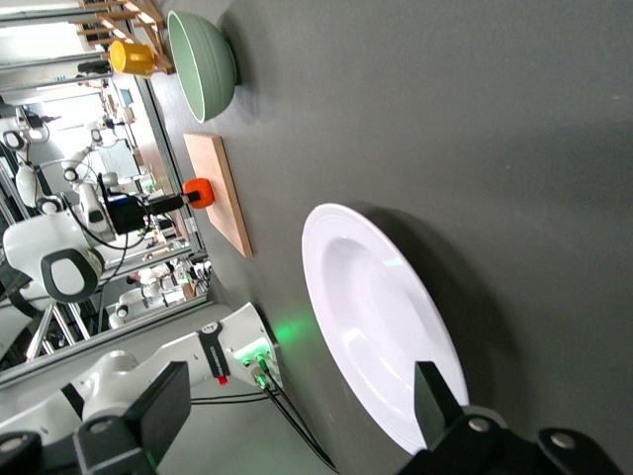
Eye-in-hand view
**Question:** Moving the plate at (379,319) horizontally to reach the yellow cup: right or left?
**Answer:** Left.

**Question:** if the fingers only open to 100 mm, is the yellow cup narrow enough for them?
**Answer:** Yes.

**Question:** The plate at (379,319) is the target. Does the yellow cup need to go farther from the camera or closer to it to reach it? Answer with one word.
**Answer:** Closer.

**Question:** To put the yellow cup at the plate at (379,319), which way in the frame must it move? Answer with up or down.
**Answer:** Down.

